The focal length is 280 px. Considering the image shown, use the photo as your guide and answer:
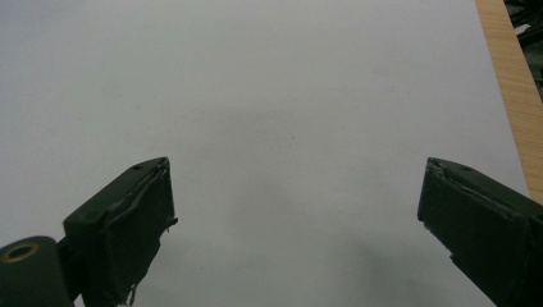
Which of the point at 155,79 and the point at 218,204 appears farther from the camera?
the point at 155,79

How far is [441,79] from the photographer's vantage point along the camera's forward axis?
0.178 m

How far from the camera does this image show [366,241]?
12.4cm

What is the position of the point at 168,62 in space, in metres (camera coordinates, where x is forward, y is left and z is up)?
(0.195, 0.072, 0.064)

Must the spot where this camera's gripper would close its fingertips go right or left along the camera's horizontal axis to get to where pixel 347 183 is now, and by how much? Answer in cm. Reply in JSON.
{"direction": "right", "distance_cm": 3.0}

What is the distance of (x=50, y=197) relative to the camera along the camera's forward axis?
139 millimetres

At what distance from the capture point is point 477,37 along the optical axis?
20.2 cm

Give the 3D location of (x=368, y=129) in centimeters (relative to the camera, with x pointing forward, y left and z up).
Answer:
(15.8, -5.5, 1.3)

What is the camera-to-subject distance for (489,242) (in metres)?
0.066

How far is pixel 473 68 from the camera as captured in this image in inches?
7.23

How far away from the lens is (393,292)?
113 millimetres

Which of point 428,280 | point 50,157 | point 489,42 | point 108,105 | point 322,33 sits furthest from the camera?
point 489,42

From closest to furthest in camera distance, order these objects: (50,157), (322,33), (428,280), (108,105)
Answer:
(428,280), (50,157), (108,105), (322,33)

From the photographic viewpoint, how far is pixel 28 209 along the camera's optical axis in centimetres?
13.6

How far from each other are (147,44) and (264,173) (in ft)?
0.467

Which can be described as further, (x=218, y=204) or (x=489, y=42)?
(x=489, y=42)

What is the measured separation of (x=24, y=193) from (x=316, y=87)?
170 millimetres

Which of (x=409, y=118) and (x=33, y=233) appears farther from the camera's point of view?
(x=409, y=118)

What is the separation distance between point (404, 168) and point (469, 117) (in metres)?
0.058

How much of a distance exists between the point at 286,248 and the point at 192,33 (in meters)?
0.174

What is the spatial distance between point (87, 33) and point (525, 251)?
0.278 meters

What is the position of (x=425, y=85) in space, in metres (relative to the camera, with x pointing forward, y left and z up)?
(0.176, -0.099, 0.043)

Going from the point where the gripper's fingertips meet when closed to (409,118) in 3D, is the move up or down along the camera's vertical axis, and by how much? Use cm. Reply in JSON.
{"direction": "up", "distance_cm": 2.7}

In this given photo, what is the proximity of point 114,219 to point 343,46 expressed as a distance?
18.6cm

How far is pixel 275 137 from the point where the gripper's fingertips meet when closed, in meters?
0.047

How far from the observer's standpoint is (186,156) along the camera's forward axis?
5.92 inches

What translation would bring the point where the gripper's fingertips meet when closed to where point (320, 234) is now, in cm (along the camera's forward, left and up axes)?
(1.4, -1.4, -3.1)
